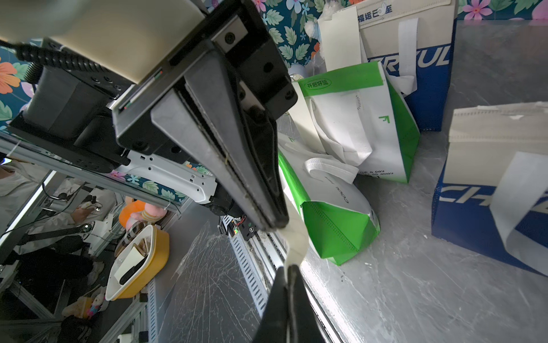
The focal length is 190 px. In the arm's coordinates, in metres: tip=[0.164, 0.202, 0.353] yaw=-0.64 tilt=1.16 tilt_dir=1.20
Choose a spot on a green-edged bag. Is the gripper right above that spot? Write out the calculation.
Green-edged bag: at (337, 215)
Going straight down, the gripper lands at: (388, 305)
Error right in the picture: about -0.025 m
Error up in the picture: about 0.109 m
Picture right, in the arm's axes = (cos(yaw), sin(yaw)) = (cos(-0.64), sin(-0.64)) = (0.802, -0.597)
Picture up, in the arm's axes = (-sin(yaw), cos(yaw)) = (0.597, 0.802)
Move = error right * picture right + error up * picture up = -0.025 * (0.802, -0.597) + 0.109 * (0.597, 0.802) = (0.045, 0.102) m
Target = tip + move = (0.164, 0.202) + (0.045, 0.102) = (0.209, 0.304) m
Length of the move = sqrt(0.045^2 + 0.102^2) = 0.111 m
Lined up (within 0.02 m)? 0.111 >= 0.02, so no
